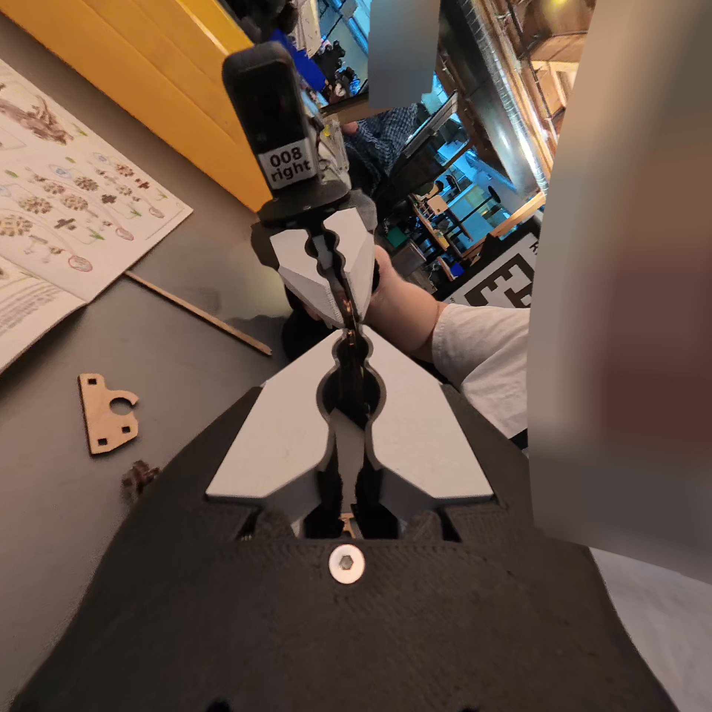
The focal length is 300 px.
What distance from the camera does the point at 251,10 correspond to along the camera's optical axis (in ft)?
2.29

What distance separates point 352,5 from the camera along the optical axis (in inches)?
180.43

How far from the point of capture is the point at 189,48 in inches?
9.69

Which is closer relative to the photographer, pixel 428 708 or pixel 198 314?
pixel 428 708

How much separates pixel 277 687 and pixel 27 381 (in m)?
0.15

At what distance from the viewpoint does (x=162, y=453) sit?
0.472 ft

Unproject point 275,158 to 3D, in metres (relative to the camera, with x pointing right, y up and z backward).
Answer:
(-0.060, 0.146, -0.222)

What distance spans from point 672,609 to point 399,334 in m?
0.34

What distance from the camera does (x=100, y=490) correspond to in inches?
4.73

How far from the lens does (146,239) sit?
0.21 meters

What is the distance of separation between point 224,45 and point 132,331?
1.470 ft

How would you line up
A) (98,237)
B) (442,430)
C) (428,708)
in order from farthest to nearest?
(98,237) > (442,430) > (428,708)

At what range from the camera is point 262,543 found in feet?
0.17

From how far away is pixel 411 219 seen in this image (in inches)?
189.30

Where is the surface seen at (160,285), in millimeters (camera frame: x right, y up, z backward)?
(-129, 47, -197)

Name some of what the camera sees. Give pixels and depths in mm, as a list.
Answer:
- grey worktop (161, 346): 175 mm
- loose bracket (106, 414): 133 mm
- dark strip (352, 379): 276 mm

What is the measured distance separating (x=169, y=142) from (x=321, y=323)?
0.24m

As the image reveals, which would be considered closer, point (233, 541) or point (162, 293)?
point (233, 541)
